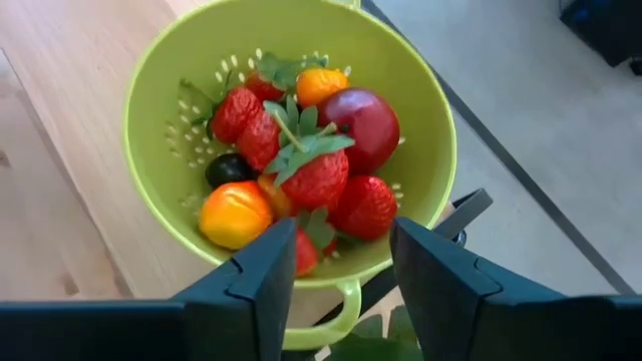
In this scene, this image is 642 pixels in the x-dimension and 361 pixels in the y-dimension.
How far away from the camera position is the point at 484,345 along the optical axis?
0.060 meters

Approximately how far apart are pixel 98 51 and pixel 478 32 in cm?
217.2

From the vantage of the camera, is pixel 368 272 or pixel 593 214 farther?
pixel 593 214

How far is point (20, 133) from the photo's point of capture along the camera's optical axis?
325 millimetres

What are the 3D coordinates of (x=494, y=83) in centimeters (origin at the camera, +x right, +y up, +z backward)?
(97.7, 53.2, -178.4)

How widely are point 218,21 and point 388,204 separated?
126 millimetres

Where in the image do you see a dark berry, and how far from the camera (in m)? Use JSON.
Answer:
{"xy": [230, 169], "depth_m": 0.168}

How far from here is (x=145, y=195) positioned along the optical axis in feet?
0.398

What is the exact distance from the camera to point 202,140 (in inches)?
7.18

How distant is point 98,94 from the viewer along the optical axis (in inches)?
8.08

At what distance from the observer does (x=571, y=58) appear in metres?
2.002

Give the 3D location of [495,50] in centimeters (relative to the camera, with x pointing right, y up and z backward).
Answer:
(103.9, 75.6, -188.4)

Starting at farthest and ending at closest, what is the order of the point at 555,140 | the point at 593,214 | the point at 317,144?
the point at 555,140 → the point at 593,214 → the point at 317,144

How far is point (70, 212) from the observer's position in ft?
1.016

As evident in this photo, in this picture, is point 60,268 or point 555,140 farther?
point 555,140

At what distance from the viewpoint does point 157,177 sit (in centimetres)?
14.0

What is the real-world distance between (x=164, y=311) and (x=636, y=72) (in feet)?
9.882

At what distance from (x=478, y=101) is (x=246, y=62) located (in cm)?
180.5
